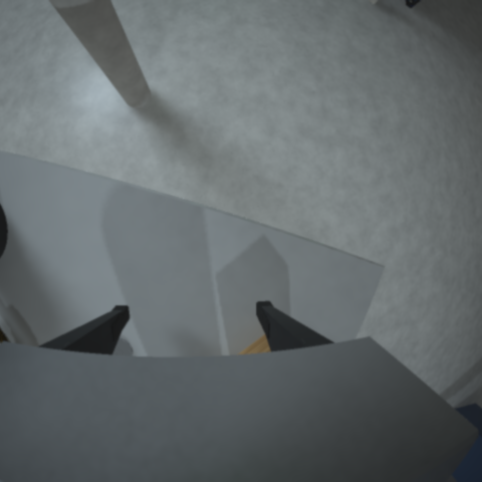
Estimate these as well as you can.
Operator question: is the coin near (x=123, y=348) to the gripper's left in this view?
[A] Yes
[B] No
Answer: A
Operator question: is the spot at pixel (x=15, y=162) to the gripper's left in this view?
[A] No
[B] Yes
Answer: B
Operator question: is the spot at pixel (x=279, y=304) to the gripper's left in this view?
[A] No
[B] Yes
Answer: A
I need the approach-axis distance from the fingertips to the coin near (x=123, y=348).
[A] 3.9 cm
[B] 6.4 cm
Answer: A
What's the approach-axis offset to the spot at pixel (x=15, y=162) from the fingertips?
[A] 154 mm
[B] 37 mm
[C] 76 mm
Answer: B
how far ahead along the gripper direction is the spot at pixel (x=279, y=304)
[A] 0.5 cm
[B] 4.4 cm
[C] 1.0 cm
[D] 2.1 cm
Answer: B
